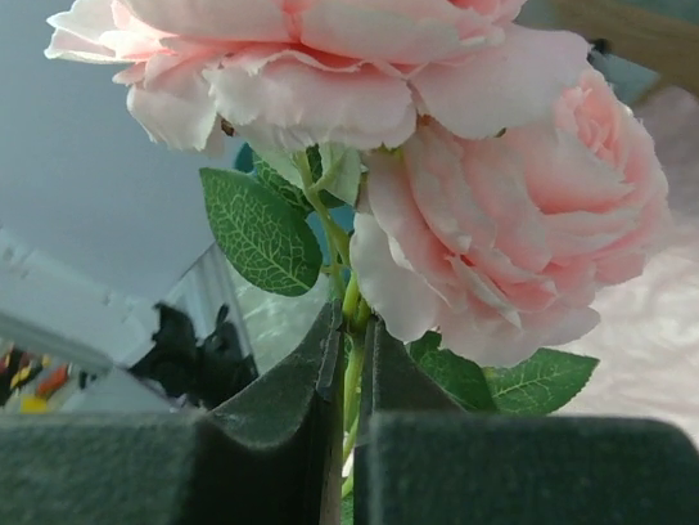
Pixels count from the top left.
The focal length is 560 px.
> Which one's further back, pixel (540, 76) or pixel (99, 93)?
pixel (99, 93)
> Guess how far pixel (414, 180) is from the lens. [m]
0.097
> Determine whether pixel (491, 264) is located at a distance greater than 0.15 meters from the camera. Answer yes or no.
No
